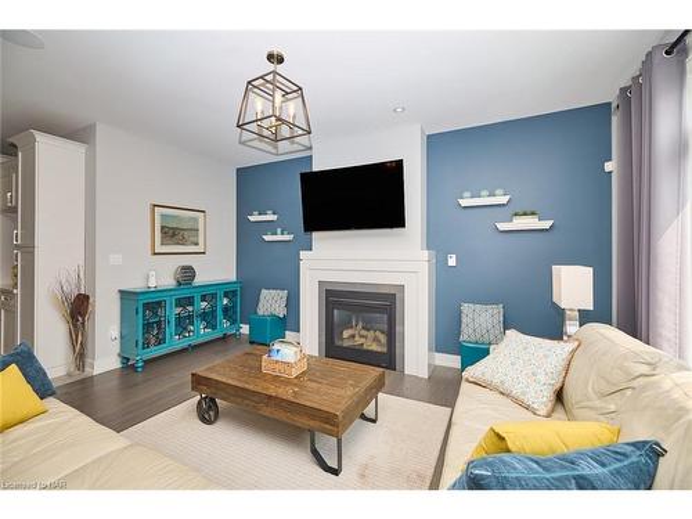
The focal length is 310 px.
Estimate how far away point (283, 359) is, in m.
2.143
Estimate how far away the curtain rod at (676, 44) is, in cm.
162.3
